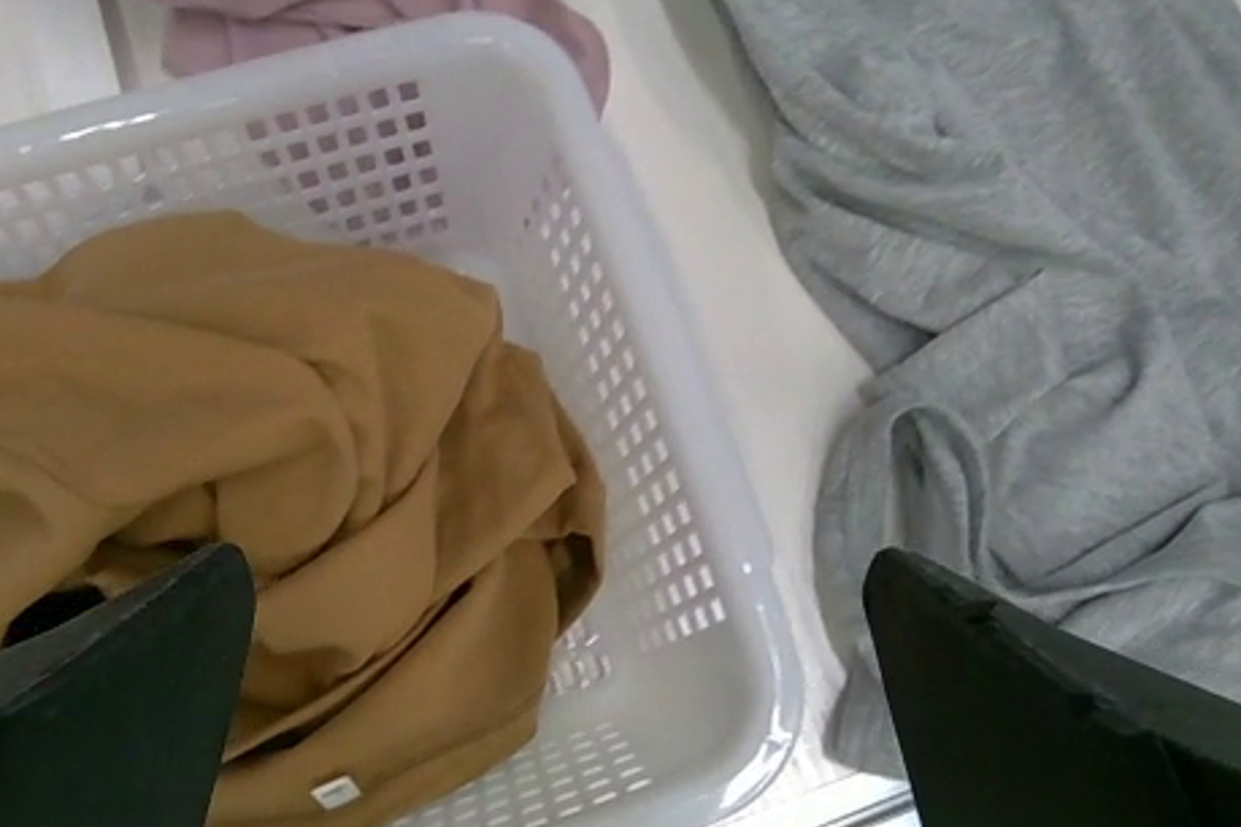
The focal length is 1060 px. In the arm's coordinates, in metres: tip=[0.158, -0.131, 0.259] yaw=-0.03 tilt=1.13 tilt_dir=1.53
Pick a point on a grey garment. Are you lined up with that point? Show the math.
Grey garment: at (1066, 274)
Where the gripper would land if lowered straight down: (552, 666)
Gap right in the image ~ 0.199 m
Gap up in the image ~ 0.154 m
Image right, in the arm's axes = (cos(yaw), sin(yaw)) = (cos(-0.03), sin(-0.03)) = (1.000, -0.030)
Image up, in the arm's axes = (-sin(yaw), cos(yaw)) = (0.030, 1.000)
Move = gap right * image right + gap up * image up = 0.199 * (1.000, -0.030) + 0.154 * (0.030, 1.000) = (0.204, 0.148) m
Goal = tip + move = (0.158, -0.131) + (0.204, 0.148) = (0.362, 0.017) m
Distance to move = sqrt(0.204**2 + 0.148**2) = 0.252 m
Lined up (within 0.02 m)? 0.252 >= 0.02, so no
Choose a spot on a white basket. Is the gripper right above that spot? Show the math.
White basket: at (647, 409)
Where the gripper would land if lowered straight down: (552, 666)
Gap right in the image ~ 0.028 m
Gap up in the image ~ 0.075 m
Image right, in the arm's axes = (cos(yaw), sin(yaw)) = (cos(-0.03), sin(-0.03)) = (1.000, -0.030)
Image up, in the arm's axes = (-sin(yaw), cos(yaw)) = (0.030, 1.000)
Move = gap right * image right + gap up * image up = 0.028 * (1.000, -0.030) + 0.075 * (0.030, 1.000) = (0.030, 0.074) m
Goal = tip + move = (0.158, -0.131) + (0.030, 0.074) = (0.188, -0.057) m
Distance to move = sqrt(0.030**2 + 0.074**2) = 0.080 m
Lined up (within 0.02 m)? 0.080 >= 0.02, so no
